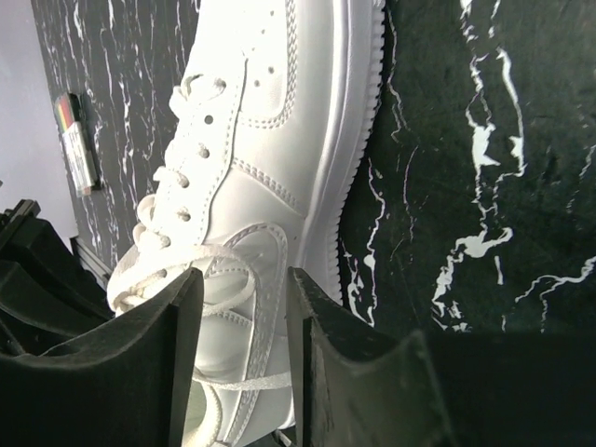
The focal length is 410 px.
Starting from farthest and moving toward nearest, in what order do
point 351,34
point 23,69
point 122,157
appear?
point 23,69 > point 122,157 > point 351,34

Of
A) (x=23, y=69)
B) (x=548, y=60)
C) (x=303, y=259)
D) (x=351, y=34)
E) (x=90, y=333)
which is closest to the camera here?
(x=90, y=333)

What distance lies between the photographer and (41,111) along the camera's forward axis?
715 mm

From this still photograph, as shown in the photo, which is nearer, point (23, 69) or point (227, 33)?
point (227, 33)

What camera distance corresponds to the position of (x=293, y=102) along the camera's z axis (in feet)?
0.503

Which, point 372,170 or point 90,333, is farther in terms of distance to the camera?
point 372,170

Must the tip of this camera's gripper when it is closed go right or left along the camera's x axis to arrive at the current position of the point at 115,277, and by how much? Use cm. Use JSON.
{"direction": "left", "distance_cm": 6.0}

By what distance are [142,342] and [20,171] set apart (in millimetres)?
816

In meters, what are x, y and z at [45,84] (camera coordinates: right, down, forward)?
(-0.471, -0.259, 0.710)

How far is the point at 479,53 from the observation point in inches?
5.91

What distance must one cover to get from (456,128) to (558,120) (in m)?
0.034

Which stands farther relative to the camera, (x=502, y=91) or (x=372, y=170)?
(x=372, y=170)

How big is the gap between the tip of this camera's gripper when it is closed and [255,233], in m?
0.021

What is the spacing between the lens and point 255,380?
7.06 inches

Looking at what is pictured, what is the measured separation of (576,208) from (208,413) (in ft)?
0.556

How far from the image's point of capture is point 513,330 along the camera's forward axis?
169 millimetres

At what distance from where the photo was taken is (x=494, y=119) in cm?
15.1

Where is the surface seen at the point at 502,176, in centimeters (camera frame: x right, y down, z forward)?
(7.4, -1.7, 15.4)

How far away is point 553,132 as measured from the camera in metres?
0.139

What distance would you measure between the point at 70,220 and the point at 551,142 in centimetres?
85.4

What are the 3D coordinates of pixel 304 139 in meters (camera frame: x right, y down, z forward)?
(0.002, -0.033, 0.160)

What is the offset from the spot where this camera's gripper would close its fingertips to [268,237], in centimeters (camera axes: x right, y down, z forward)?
(0.8, -1.3, 1.8)

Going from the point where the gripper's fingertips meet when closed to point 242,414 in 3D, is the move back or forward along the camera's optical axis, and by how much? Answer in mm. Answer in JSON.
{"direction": "forward", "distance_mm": 41}

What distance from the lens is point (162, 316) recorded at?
0.091 metres

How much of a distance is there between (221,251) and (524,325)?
11.9 centimetres

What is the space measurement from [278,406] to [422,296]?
0.091 m

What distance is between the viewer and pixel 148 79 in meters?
0.361
